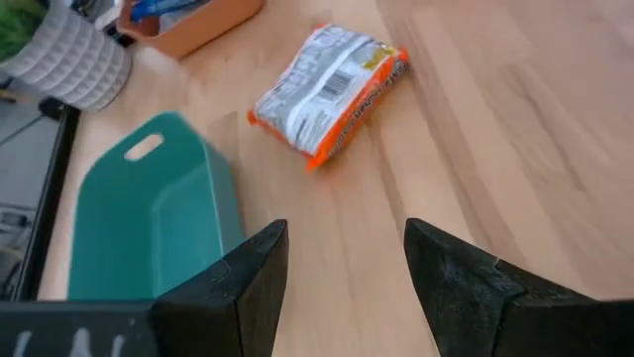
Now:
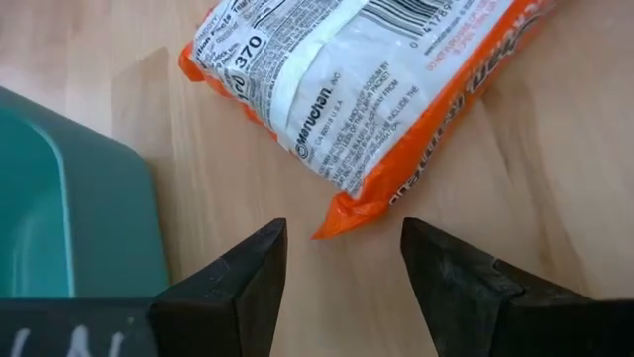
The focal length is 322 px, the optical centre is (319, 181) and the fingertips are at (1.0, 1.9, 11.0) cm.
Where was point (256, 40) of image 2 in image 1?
[281, 104]
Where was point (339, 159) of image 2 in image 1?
[310, 142]
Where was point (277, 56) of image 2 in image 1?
[289, 109]
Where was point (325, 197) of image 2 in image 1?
[306, 157]
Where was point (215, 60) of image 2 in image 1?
[264, 113]
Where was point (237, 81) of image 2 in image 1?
[273, 119]
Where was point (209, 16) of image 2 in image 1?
[262, 97]
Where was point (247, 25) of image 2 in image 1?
[278, 99]
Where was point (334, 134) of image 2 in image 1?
[308, 134]
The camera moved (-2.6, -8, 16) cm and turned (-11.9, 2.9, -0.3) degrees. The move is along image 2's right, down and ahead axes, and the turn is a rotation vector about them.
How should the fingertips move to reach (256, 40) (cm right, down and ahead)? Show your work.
Match in image 1: (281, 104)
Lens distortion: small, but the shift is too small to rely on once the turn is undone
Estimated depth ≈ 10.1 cm
Right of the camera = (x − centre x) × depth ÷ focal length = (256 − 319) × 10.1 ÷ 322 = -2.0 cm
Down from the camera = (y − centre y) × depth ÷ focal length = (40 − 181) × 10.1 ÷ 322 = -4.4 cm
Offset = (right, down, depth) − fingertips = (-2.0, -4.4, 10.1) − (1.0, 1.9, 11.0) = (-3.0, -6.3, -0.9) cm
Between the fingers? no
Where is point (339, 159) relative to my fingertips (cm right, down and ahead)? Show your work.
Match in image 1: (310, 142)
Lens distortion: small
With the camera's turn undone = (310, 142) rotated by (11.9, -2.9, 0.3) degrees = (293, 71)
Disparity in y = 71 − 159 = -88 px
Pixels from centre = 71 − 181 = -110 px
Depth = (focal length × move down − pixels from centre × move ahead) ÷ disparity = (322 × (-8) − (-110) × 16) ÷ (-88) = (-2576 − (-1760)) ÷ (-88) = -816 ÷ (-88) = 9.3 cm
Right of the camera = (x − centre x) × depth ÷ focal length = (339 − 319) × 9.3 ÷ 322 = 0.6 cm
Down from the camera = (y − centre y) × depth ÷ focal length = (159 − 181) × 9.3 ÷ 322 = -0.6 cm
Offset = (right, down, depth) − fingertips = (0.6, -0.6, 9.3) − (1.0, 1.9, 11.0) = (-0.4, -2.5, -1.7) cm
Between the fingers? no
